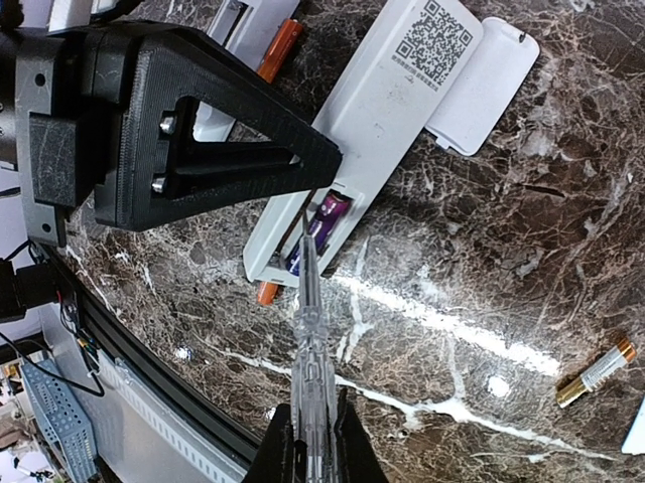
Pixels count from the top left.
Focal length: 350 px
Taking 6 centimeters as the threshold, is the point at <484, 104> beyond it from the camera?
Yep.
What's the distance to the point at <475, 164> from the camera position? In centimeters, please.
13.1 centimeters.
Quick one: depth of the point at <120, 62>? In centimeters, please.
7.1 centimeters.
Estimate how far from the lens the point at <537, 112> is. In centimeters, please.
11.3 centimeters.
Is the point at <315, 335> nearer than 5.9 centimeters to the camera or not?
Nope.
